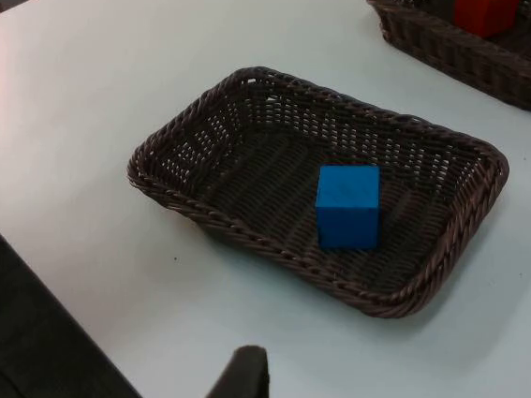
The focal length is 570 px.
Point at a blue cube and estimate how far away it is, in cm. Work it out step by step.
Position in the image: (346, 205)
Edge pixels: (347, 166), (347, 247)
Span in the image = 247 - 166 = 81 px
Physical span: about 6.8 cm
Depth = focal length * physical span / span in the image = 570 * 6.8 / 81 = 47.9 cm
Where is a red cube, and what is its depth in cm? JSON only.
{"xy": [484, 10], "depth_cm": 62.8}
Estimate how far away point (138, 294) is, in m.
0.483
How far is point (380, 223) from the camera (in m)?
0.498
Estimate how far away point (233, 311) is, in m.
0.463
